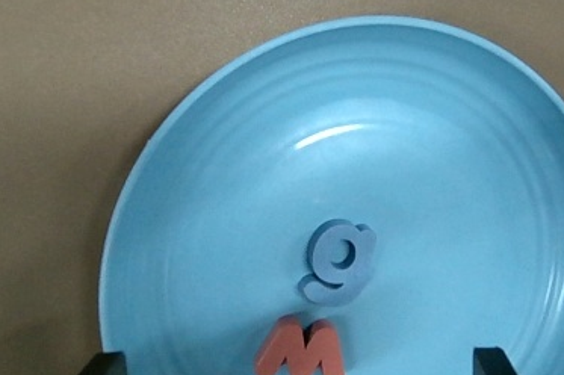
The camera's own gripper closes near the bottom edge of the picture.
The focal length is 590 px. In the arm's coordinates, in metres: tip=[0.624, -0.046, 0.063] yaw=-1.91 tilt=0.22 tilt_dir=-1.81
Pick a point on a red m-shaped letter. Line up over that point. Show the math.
Red m-shaped letter: pixel (312, 353)
Where the gripper would land: (274, 283)
Gap right in the image ≈ 0.013 m
Gap up in the image ≈ -0.027 m
Image right, in the arm's axes = (cos(yaw), sin(yaw)) = (cos(-1.91), sin(-1.91)) = (-0.333, -0.943)
Image up, in the arm's axes = (-sin(yaw), cos(yaw)) = (0.943, -0.333)
Move = gap right · image right + gap up · image up = 0.013 · (-0.333, -0.943) + (-0.027) · (0.943, -0.333) = (-0.030, -0.003) m
New position = tip + move = (0.624, -0.046) + (-0.030, -0.003) = (0.594, -0.049) m
Distance to move = √((-0.030)² + (-0.003)²) = 0.030 m
Lined up to begin with (within 0.02 m)? 0.030 ≥ 0.02, so no
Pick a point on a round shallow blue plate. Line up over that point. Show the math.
Round shallow blue plate: pixel (405, 127)
Where the gripper would land: (274, 283)
Gap right in the image ≈ 0.053 m
Gap up in the image ≈ 0.059 m
Image right, in the arm's axes = (cos(yaw), sin(yaw)) = (cos(-1.91), sin(-1.91)) = (-0.333, -0.943)
Image up, in the arm's axes = (-sin(yaw), cos(yaw)) = (0.943, -0.333)
Move = gap right · image right + gap up · image up = 0.053 · (-0.333, -0.943) + 0.059 · (0.943, -0.333) = (0.038, -0.070) m
New position = tip + move = (0.624, -0.046) + (0.038, -0.070) = (0.662, -0.116) m
Distance to move = √(0.038² + (-0.070)²) = 0.080 m
Lined up to begin with (within 0.02 m)? 0.080 ≥ 0.02, so no
